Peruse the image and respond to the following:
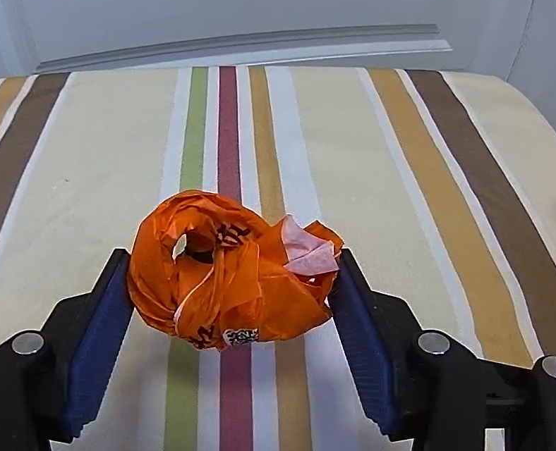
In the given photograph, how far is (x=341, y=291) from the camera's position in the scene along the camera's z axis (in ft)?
0.35

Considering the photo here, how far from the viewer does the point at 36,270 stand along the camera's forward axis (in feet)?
0.60

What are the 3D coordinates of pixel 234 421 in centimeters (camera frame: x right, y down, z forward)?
(-1.4, 7.3, 15.0)

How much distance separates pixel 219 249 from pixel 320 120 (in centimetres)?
17.7

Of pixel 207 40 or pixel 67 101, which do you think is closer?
pixel 67 101

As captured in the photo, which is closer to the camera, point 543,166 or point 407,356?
point 407,356

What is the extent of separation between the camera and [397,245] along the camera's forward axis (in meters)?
0.20

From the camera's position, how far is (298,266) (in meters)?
0.11

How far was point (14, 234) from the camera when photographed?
19.5cm

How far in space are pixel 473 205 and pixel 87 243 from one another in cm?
20.1

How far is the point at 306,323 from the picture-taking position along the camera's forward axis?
0.362 ft

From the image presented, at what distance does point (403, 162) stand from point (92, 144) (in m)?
0.18

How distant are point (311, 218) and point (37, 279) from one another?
13.5 cm

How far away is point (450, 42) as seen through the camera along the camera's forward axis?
0.63 m

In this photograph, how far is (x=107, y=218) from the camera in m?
0.21

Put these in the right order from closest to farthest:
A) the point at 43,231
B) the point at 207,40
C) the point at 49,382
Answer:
the point at 49,382
the point at 43,231
the point at 207,40

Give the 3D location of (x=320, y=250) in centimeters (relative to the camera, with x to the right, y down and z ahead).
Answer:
(1.1, 0.7, 11.2)
